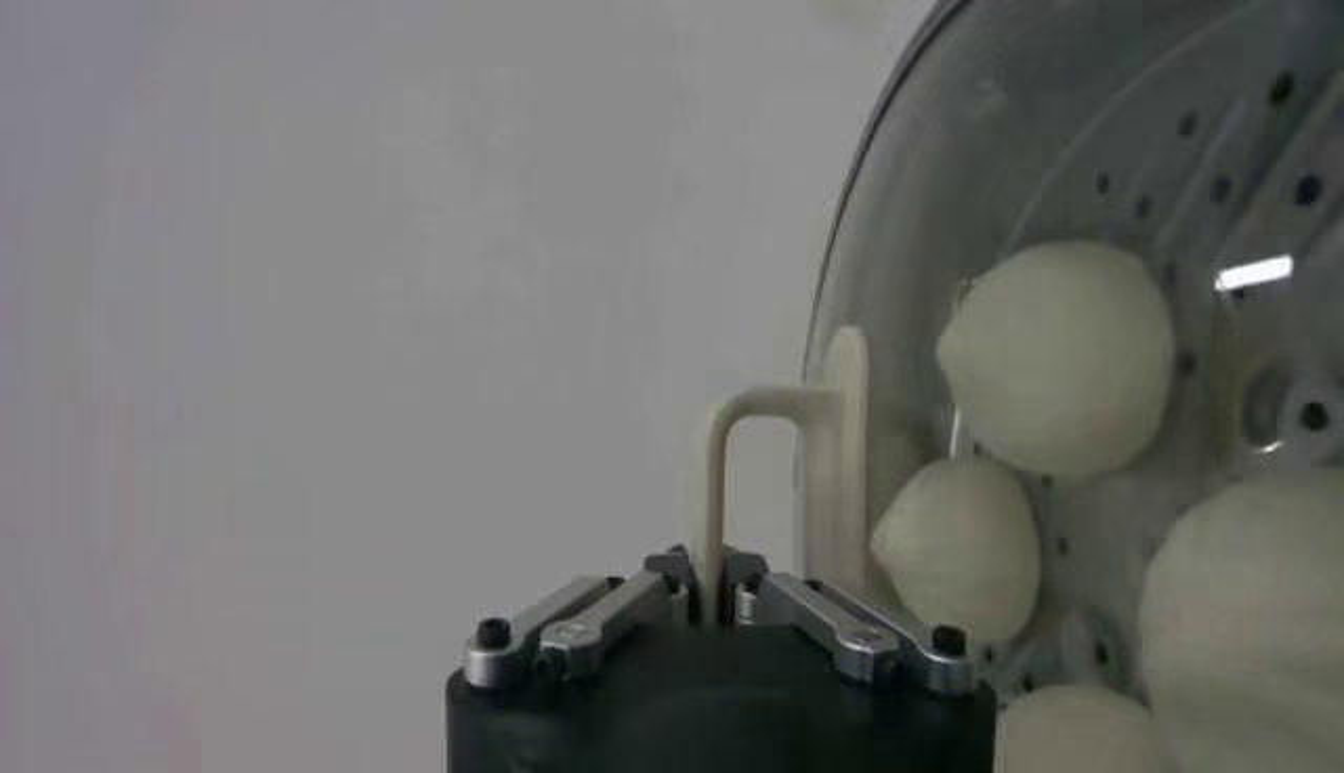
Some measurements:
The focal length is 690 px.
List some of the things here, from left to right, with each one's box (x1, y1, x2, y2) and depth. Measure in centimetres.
1. white steamed bun: [869, 458, 1040, 641], 23.9 cm
2. white steamed bun: [937, 242, 1174, 477], 19.0 cm

